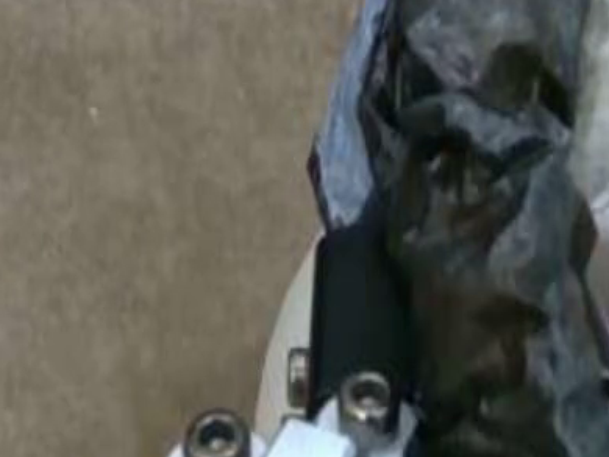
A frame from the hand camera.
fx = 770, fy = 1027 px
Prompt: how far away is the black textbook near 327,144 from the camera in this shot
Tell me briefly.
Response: No black textbook in view, so I can't say.

